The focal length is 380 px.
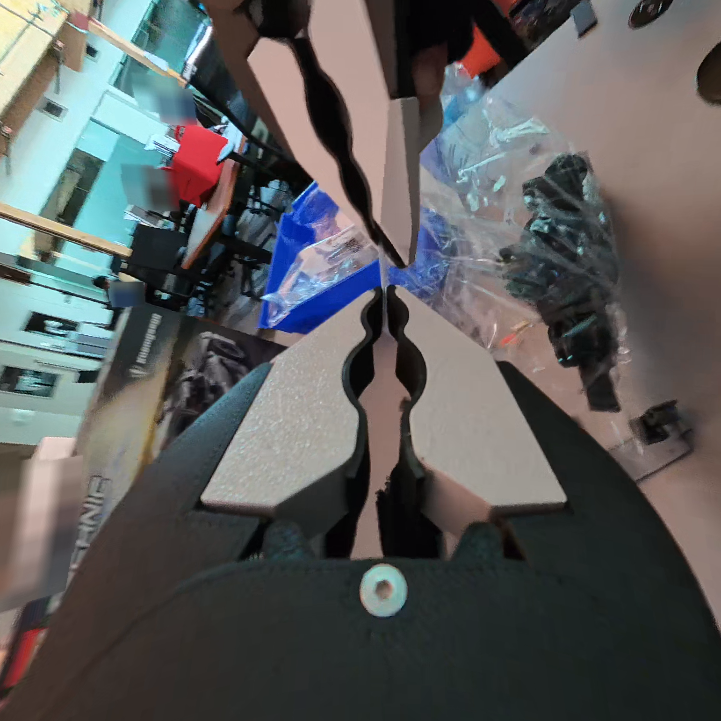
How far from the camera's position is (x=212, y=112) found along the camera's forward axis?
355.9 cm

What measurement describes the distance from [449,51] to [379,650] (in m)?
0.173

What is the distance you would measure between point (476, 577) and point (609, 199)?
1.130 ft

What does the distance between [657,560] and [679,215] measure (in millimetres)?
296

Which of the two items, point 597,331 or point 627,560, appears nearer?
point 627,560

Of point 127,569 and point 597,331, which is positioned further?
point 597,331

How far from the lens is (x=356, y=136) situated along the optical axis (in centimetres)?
13.2

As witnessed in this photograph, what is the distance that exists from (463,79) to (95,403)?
1.570 ft

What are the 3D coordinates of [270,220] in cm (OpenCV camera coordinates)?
(-90.5, -145.2, 379.6)

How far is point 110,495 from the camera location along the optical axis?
43.5 cm

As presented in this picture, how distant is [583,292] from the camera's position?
18.1 cm

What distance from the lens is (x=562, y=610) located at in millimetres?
49

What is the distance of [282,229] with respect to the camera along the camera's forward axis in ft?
2.018

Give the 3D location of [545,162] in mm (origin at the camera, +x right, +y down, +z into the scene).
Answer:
(114, -123, 214)

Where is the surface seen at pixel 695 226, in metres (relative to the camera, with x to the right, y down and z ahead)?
(0.232, -0.094, 0.236)

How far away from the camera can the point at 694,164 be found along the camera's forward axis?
0.796ft

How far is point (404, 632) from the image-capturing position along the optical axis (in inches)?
1.90

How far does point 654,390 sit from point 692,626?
243mm

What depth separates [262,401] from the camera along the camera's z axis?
0.086 meters

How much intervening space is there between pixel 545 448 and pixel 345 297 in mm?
398
